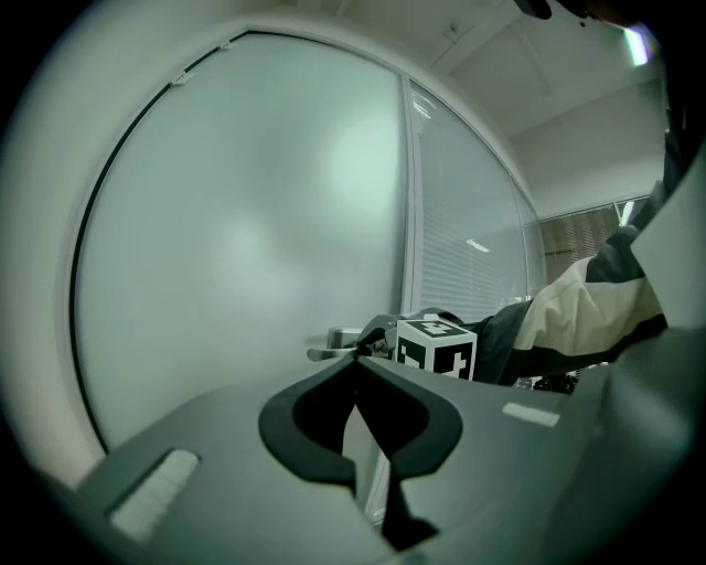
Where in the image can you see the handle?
(332, 352)

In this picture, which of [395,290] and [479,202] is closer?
[395,290]

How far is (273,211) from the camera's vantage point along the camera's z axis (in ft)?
1.011

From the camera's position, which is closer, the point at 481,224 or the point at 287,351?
the point at 287,351

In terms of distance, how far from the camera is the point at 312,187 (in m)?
0.344

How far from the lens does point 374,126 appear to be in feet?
1.398

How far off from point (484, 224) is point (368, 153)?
2.017ft

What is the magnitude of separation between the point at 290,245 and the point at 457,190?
66.2 cm

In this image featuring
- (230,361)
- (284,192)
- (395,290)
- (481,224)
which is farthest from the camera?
(481,224)

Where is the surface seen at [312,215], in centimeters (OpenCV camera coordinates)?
(-8.8, -14.2, 34.3)

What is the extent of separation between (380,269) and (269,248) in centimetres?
25.3

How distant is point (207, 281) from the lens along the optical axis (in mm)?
253

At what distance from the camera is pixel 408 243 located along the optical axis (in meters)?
0.418

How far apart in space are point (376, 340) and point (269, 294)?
8.58 inches

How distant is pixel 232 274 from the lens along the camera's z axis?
0.898ft

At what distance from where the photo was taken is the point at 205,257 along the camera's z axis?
9.88 inches

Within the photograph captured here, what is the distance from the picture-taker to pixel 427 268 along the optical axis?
45.4cm

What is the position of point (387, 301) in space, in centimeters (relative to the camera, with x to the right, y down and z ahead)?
(8.5, 5.2, 40.8)
